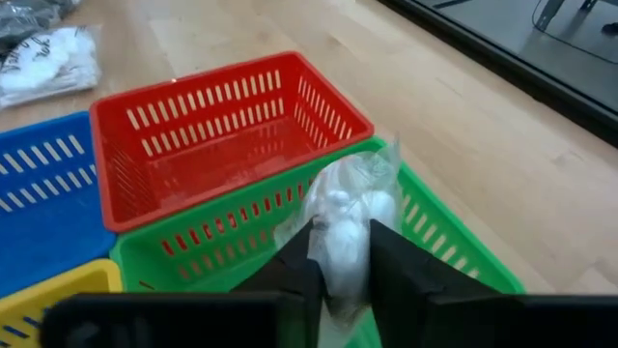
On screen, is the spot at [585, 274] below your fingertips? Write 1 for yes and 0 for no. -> 1.
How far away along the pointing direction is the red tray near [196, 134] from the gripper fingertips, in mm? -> Roughly 145 millimeters.
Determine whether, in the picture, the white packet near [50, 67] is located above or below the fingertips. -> Above.
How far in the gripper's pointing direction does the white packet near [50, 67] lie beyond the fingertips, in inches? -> Roughly 8.3 inches.
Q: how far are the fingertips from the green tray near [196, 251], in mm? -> Roughly 99 millimeters.
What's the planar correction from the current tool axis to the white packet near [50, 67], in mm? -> Left: 255 millimeters / up: 49 millimeters.
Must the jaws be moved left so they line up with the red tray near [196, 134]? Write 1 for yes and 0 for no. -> 1
